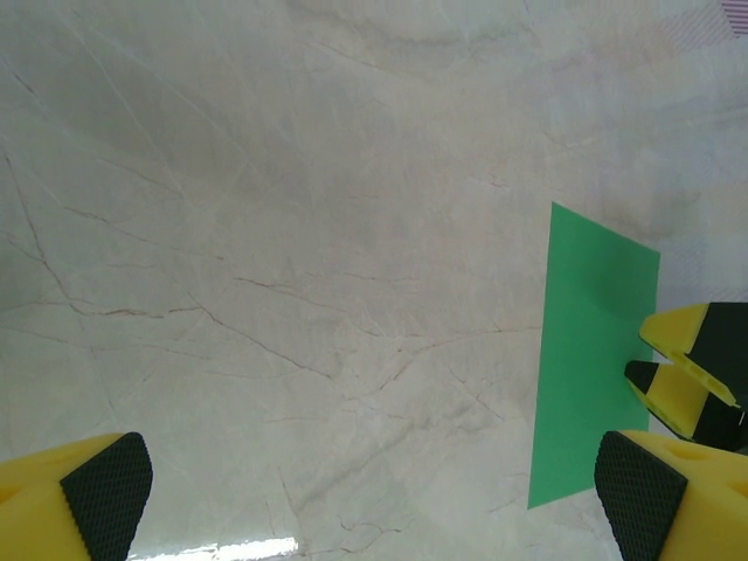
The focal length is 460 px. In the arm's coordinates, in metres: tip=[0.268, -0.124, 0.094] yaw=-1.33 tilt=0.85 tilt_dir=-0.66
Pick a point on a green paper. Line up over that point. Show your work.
Green paper: pixel (601, 279)
Spot straight below the gripper: (212, 395)
Gap right in the picture ≈ 0.289 m
Gap up in the picture ≈ 0.043 m
Picture right, in the arm's axes = (cos(yaw), sin(yaw)) = (cos(-1.33), sin(-1.33)) = (0.238, -0.971)
Picture up, in the arm's axes = (-sin(yaw), cos(yaw)) = (0.971, 0.238)
Move = gap right * picture right + gap up * picture up = 0.289 * (0.238, -0.971) + 0.043 * (0.971, 0.238) = (0.111, -0.270) m
Goal = tip + move = (0.268, -0.124) + (0.111, -0.270) = (0.379, -0.394) m
Distance to move = sqrt(0.111^2 + (-0.270)^2) = 0.292 m
Lined up before the move (within 0.02 m)? 0.292 >= 0.02, so no
